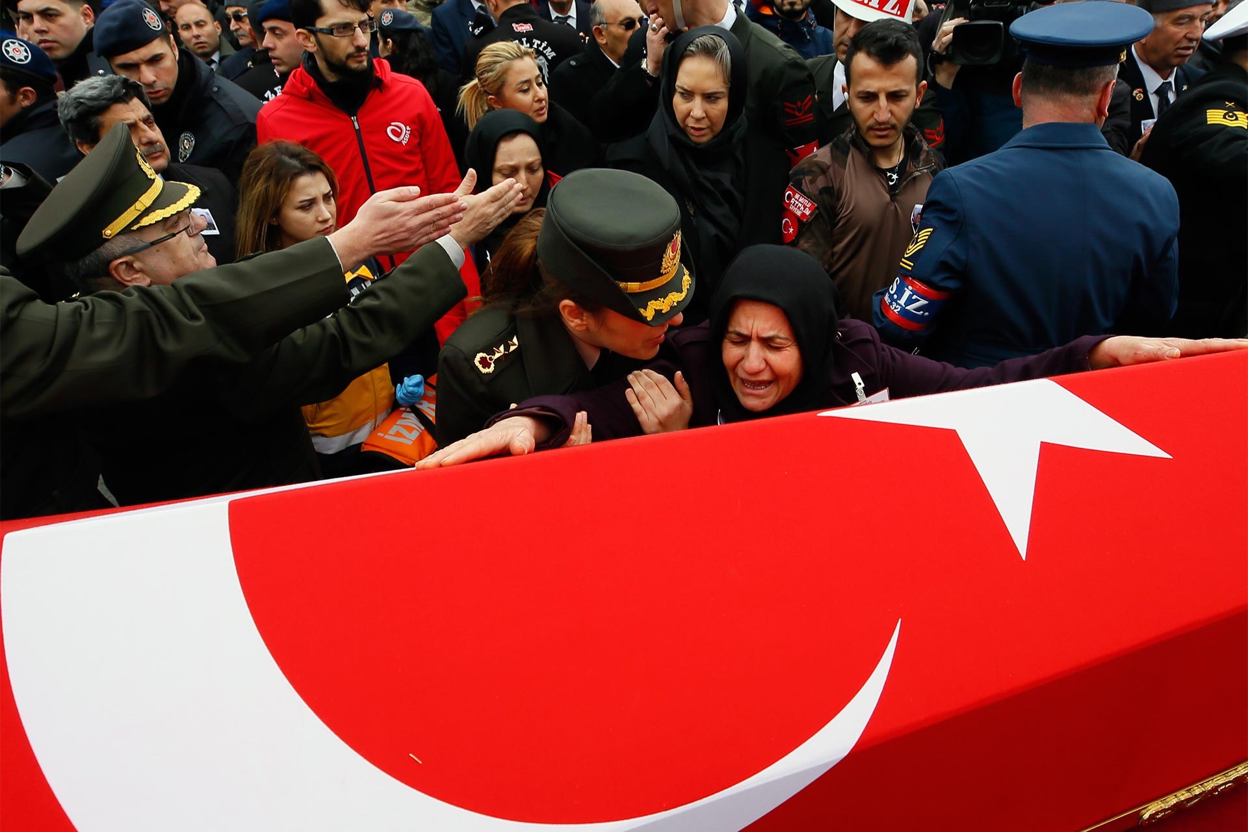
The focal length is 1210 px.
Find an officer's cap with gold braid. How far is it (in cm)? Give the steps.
Location: (101, 202)
Edges: (17, 247), (156, 173)
Apparent span = √((156 − 17)² + (247 − 173)²) = 157 px
Real span ≈ 23.4 cm
Distance from the camera = focal length × real span ÷ apparent span = 1210 × 23.4 ÷ 157 = 180.3 cm
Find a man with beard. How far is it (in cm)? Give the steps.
Location: (865, 169)
Edges: (842, 312), (897, 20)
Apparent span = √((897 − 842)² + (312 − 20)²) = 297 px
Real span ≈ 65.5 cm
Distance from the camera = focal length × real span ÷ apparent span = 1210 × 65.5 ÷ 297 = 266.9 cm
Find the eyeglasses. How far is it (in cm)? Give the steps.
Location: (165, 237)
Edges: (117, 256), (194, 222)
Apparent span = √((194 − 117)² + (256 − 222)²) = 84 px
Real span ≈ 13.3 cm
Distance from the camera = focal length × real span ÷ apparent span = 1210 × 13.3 ÷ 84 = 191.6 cm
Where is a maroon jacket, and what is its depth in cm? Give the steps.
Location: (840, 388)
Edges: (491, 423), (1105, 338)
Apparent span = √((1105 − 491)² + (423 − 338)²) = 620 px
Real span ≈ 102.2 cm
Distance from the camera = focal length × real span ÷ apparent span = 1210 × 102.2 ÷ 620 = 199.5 cm
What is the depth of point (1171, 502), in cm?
161.9
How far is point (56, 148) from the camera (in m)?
2.96
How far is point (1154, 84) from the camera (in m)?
3.47
